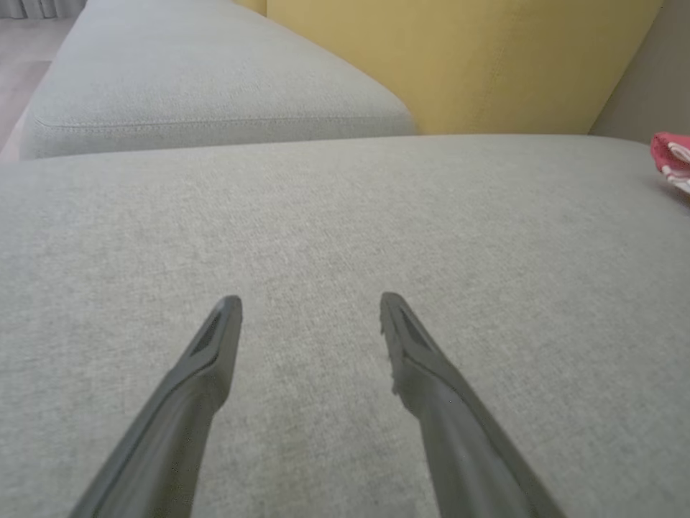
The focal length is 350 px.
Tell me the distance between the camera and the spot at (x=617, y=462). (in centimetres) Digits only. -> 12.0
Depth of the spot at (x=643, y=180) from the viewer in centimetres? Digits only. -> 34.4
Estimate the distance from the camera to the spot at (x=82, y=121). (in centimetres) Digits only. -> 36.4
